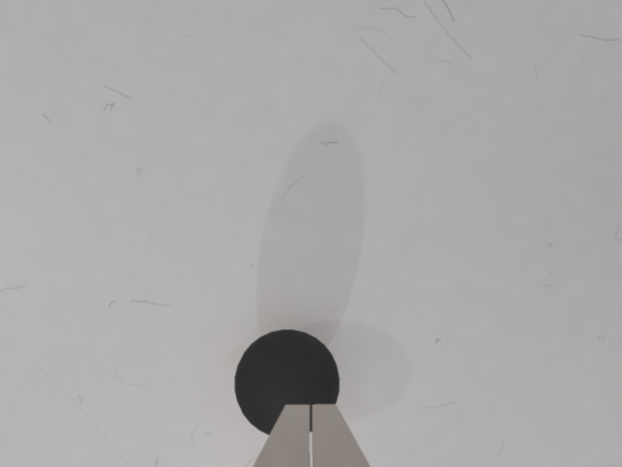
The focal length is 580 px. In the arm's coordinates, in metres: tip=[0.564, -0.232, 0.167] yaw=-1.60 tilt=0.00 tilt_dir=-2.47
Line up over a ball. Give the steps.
Ball: pixel (284, 376)
Going straight down, the gripper lands at: (309, 323)
Offset right in the picture ≈ -0.010 m
Offset up in the picture ≈ -0.011 m
Picture right, in the arm's axes = (cos(yaw), sin(yaw)) = (cos(-1.60), sin(-1.60)) = (-0.029, -1.000)
Picture up, in the arm's axes = (-sin(yaw), cos(yaw)) = (1.000, -0.029)
Move = offset right × picture right + offset up × picture up = -0.010 × (-0.029, -1.000) + (-0.011) × (1.000, -0.029) = (-0.011, 0.010) m
Target = tip + move = (0.564, -0.232) + (-0.011, 0.010) = (0.553, -0.222) m
Distance to move = √((-0.011)² + 0.010²) = 0.015 m
Lined up already (within 0.02 m)? 0.015 < 0.02, so yes
